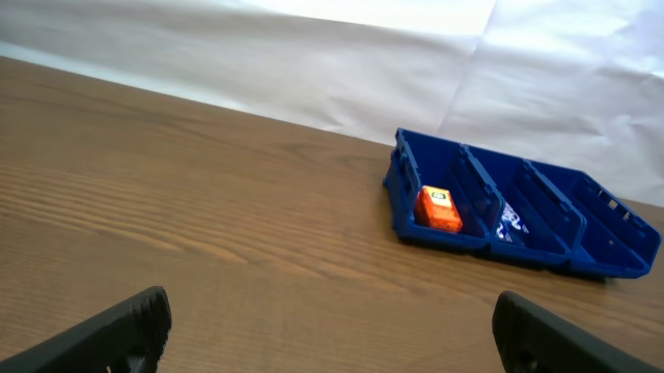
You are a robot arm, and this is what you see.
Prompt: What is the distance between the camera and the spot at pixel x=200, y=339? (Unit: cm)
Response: Approximately 24.9 cm

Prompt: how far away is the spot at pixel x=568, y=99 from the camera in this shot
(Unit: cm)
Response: Approximately 55.2 cm

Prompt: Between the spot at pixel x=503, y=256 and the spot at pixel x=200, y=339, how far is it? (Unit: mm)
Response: Approximately 341 mm

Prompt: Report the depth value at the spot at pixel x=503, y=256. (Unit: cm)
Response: Approximately 39.8 cm

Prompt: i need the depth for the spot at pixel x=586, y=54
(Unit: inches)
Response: Approximately 20.3 in

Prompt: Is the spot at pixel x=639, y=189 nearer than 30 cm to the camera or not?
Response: No

